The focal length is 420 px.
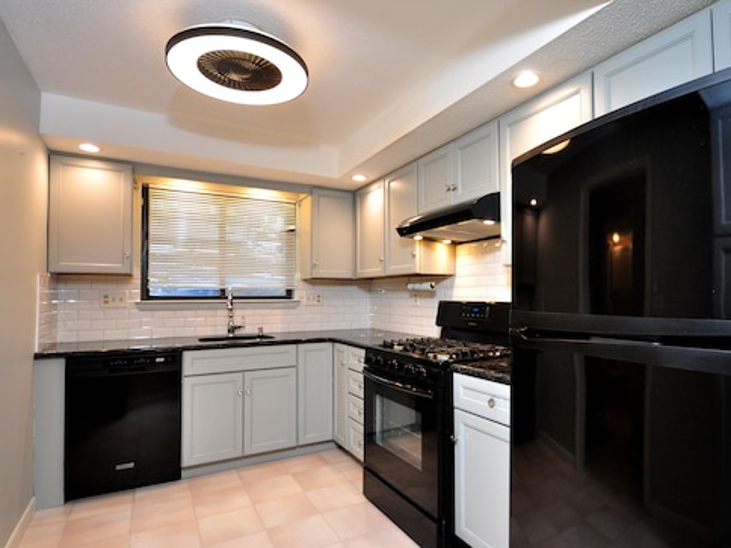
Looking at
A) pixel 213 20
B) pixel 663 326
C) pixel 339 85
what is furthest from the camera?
pixel 339 85

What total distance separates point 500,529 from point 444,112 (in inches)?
80.6

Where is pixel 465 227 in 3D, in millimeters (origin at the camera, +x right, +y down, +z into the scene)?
(625, -284, 2512)

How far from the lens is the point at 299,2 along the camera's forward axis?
183 centimetres

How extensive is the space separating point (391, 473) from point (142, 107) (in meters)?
2.82

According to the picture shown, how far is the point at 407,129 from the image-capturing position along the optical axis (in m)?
2.54

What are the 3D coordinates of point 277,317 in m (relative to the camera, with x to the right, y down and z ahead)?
(-0.80, 0.41, 3.91)

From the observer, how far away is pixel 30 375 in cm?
256

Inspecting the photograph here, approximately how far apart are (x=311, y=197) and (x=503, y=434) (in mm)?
2713

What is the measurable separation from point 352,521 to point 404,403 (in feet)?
2.41

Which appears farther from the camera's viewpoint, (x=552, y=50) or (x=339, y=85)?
(x=339, y=85)

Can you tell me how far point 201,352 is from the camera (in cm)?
302

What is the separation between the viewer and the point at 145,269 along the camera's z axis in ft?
11.6

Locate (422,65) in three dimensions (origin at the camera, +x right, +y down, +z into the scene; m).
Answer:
(0.31, -1.12, 2.24)

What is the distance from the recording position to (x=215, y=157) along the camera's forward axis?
3.14 m

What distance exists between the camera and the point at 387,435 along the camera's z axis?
7.97 ft

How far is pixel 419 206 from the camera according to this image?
295cm

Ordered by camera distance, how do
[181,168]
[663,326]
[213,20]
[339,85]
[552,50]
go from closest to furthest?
[663,326] → [552,50] → [213,20] → [339,85] → [181,168]

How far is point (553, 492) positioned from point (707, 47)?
1.51 m

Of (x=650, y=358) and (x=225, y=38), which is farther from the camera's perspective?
(x=225, y=38)

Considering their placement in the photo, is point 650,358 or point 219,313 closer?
point 650,358

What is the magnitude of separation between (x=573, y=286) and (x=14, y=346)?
261 cm

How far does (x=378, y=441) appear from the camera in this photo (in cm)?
251
